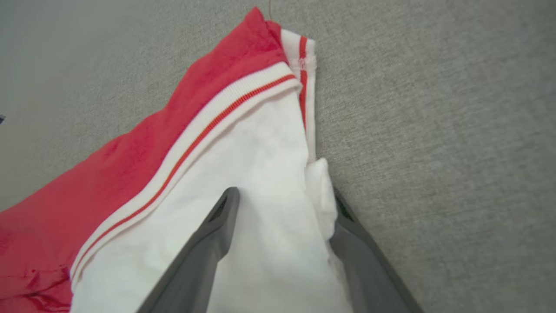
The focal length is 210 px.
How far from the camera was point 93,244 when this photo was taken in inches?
5.58

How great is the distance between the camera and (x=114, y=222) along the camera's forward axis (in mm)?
138

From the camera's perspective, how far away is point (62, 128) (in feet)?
0.68

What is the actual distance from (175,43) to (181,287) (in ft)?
0.57

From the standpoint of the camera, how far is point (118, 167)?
14.4 centimetres

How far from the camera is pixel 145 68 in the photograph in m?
0.17

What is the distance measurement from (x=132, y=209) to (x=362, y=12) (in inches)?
6.89

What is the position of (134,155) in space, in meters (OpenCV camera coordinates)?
(-0.096, 0.000, 0.143)

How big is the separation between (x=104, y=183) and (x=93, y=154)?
3.7 centimetres

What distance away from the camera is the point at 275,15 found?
0.13 metres

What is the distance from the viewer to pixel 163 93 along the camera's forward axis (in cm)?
14.9

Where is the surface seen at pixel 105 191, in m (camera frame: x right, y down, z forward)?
(-0.118, 0.024, 0.145)

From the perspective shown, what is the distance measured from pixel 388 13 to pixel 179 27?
157 millimetres

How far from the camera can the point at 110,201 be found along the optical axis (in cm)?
14.3

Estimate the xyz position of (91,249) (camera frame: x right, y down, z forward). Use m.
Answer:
(-0.126, 0.064, 0.141)

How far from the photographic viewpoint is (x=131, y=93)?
16.8 centimetres

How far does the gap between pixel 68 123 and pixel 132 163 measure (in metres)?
0.13

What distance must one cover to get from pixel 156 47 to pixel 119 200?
0.13 m
